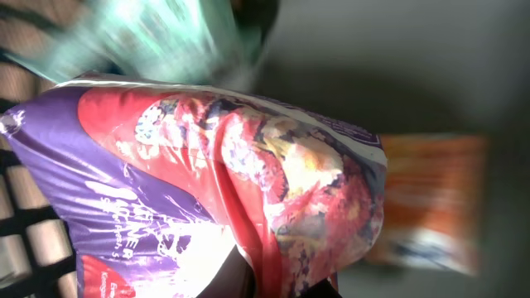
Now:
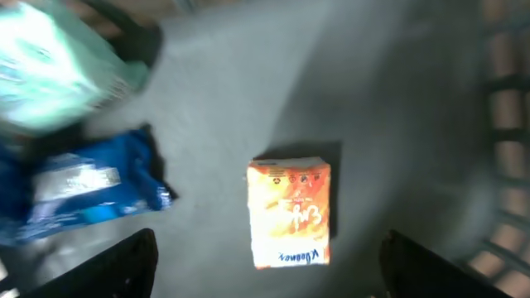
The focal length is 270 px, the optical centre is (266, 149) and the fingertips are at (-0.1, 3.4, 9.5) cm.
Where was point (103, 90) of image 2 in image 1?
[221, 55]
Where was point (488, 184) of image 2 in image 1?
out of view
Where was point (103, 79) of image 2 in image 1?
[222, 41]
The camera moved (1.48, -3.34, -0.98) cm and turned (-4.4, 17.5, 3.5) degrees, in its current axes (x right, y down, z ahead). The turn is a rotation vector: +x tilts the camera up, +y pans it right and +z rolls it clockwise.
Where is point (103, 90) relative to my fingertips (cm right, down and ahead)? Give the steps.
In image 1: (221, 55)
Lens distortion: small
Corrected for the turn = (221, 55) rotated by (4.4, -17.5, -3.5) degrees = (118, 25)
Disparity in y = 25 - 90 = -65 px
Pixels from centre = 25 - 149 = -124 px
Depth = (focal length · move down - pixels from centre · move ahead) / disparity = (270 · (-3.34) - (-124) · (-0.98)) / (-65) = (-901.8 - 121.52) / (-65) = -1023.32 / (-65) = 15.7 cm
Right of the camera = (x - centre x) · depth / focal length = (103 - 266) · 15.7 / 270 = -9.5 cm
Down from the camera = (y - centre y) · depth / focal length = (90 - 149) · 15.7 / 270 = -3.4 cm
Offset = (right, down, depth) - fingertips = (-9.5, -3.4, 15.7) - (-0.1, 3.4, 9.5) = (-9.4, -6.8, 6.2) cm
Is that point where the fingertips would close? no
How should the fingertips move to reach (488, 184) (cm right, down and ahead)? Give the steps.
In image 1: out of view, so can't triangulate
Depth by eye ≈ 19.7 cm
Right of the camera ≈ 16.4 cm
Down from the camera ≈ 2.6 cm
Offset = (right, down, depth) - fingertips = (16.4, 2.6, 19.7) - (-0.1, 3.4, 9.5) = (16.5, -0.8, 10.2) cm
Is that point where the fingertips would close? no
